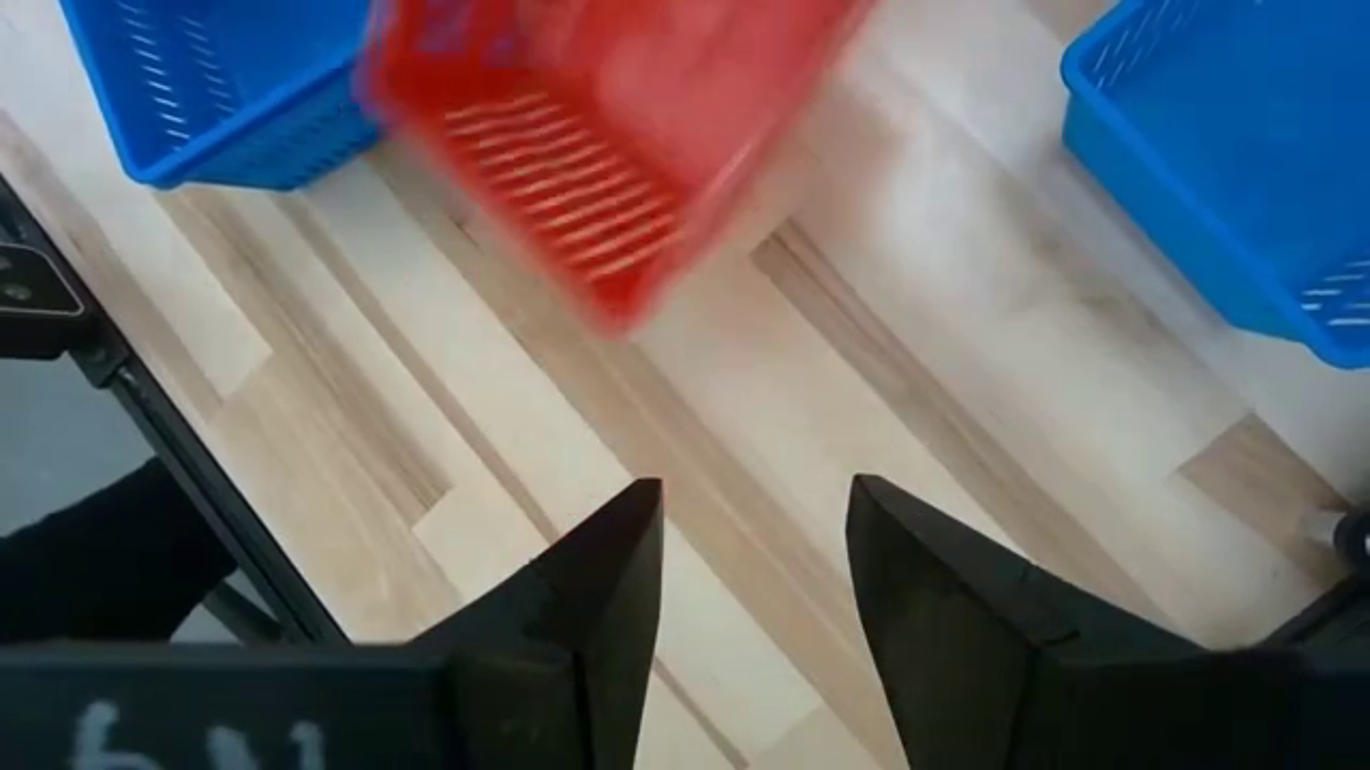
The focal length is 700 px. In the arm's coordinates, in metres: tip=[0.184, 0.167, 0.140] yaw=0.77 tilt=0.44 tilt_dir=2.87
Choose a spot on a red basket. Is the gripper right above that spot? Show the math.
Red basket: pixel (596, 110)
Going straight down, the gripper lands at: (821, 444)
Gap right in the picture ≈ -0.085 m
Gap up in the picture ≈ 0.130 m
Picture right, in the arm's axes = (cos(yaw), sin(yaw)) = (cos(0.77), sin(0.77)) = (0.718, 0.696)
Picture up, in the arm's axes = (-sin(yaw), cos(yaw)) = (-0.696, 0.718)
Move = gap right × picture right + gap up × picture up = -0.085 × (0.718, 0.696) + 0.130 × (-0.696, 0.718) = (-0.152, 0.034) m
Goal = tip + move = (0.184, 0.167) + (-0.152, 0.034) = (0.032, 0.201) m
Length of the move = √((-0.152)² + 0.034²) = 0.156 m
Lined up (within 0.02 m)? 0.156 ≥ 0.02, so no
